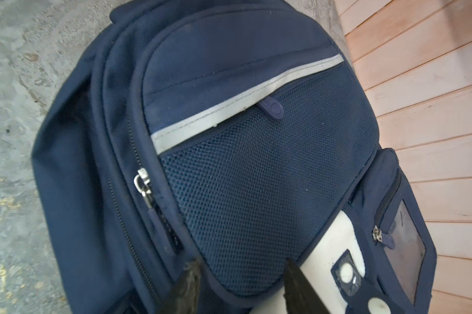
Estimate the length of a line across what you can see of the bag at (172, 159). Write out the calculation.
True size ≈ 32.9 cm
Opposite edges: (32, 160), (396, 158)
Size in pixels = √((396 - 32)² + (160 - 158)²) = 364 px
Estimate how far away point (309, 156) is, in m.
0.16
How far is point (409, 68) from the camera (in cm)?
40.1
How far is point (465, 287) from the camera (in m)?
0.38
